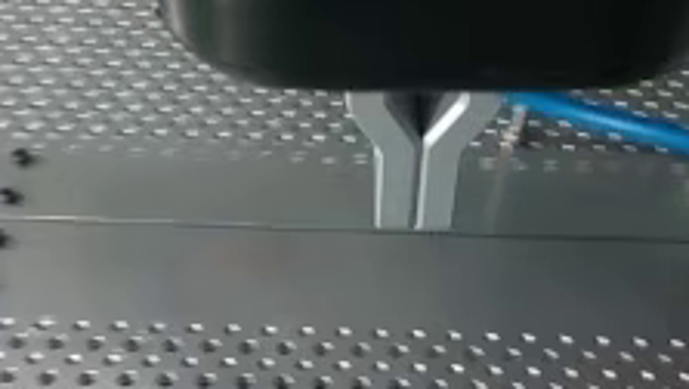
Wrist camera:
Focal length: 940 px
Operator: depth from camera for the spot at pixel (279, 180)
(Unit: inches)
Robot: 22.5
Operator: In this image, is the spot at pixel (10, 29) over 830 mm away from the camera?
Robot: nope
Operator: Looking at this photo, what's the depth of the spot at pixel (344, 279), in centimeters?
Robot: 52.9
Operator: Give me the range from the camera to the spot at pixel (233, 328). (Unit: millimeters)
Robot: 508
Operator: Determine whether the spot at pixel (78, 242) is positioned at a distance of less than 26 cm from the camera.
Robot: nope
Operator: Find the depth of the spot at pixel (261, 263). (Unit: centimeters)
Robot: 53.3
